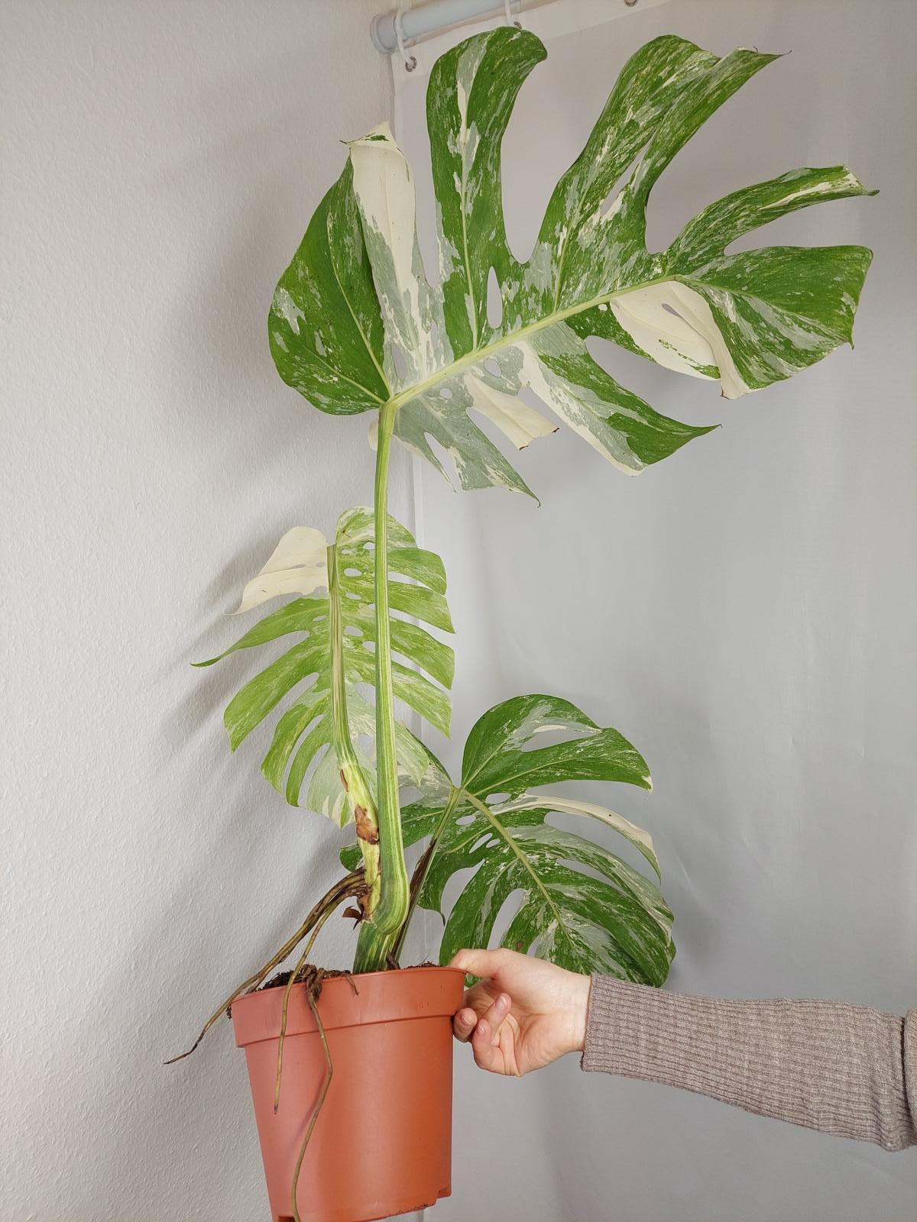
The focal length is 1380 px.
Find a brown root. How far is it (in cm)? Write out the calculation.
Location: (287, 947)
Edge pixels: (168, 1065), (361, 874)
Size in the image = √((361 - 168)² + (1065 - 874)²) = 272 px
Physical size ≈ 19.8 cm
Depth = focal length × physical size / size in the image = 1380 × 19.8 / 272 = 100.5 cm
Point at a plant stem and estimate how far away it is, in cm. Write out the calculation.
Location: (388, 763)
Edge pixels: (383, 406), (383, 963)
Size in the image = 963 - 406 = 557 px
Physical size ≈ 40.4 cm
Depth = focal length × physical size / size in the image = 1380 × 40.4 / 557 = 100.1 cm
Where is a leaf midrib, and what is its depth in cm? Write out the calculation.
Location: (516, 339)
Edge pixels: (389, 400), (670, 275)
Size in the image = √((670 - 389)² + (400 - 275)²) = 308 px
Physical size ≈ 23.9 cm
Depth = focal length × physical size / size in the image = 1380 × 23.9 / 308 = 107.1 cm
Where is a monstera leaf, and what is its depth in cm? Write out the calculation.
Location: (568, 273)
Edge pixels: (269, 321), (861, 248)
Size in the image = √((861 - 269)² + (321 - 248)²) = 596 px
Physical size ≈ 44.6 cm
Depth = focal length × physical size / size in the image = 1380 × 44.6 / 596 = 103.3 cm
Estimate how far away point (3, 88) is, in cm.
101.3
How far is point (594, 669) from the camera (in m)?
1.401
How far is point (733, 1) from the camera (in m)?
1.256
